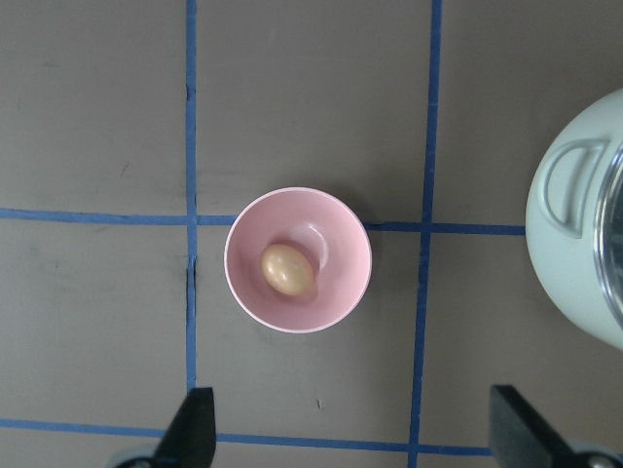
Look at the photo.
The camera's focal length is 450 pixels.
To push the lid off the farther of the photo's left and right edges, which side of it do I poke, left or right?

Right

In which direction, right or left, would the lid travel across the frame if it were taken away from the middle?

Right

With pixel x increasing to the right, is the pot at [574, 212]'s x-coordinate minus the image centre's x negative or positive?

Positive

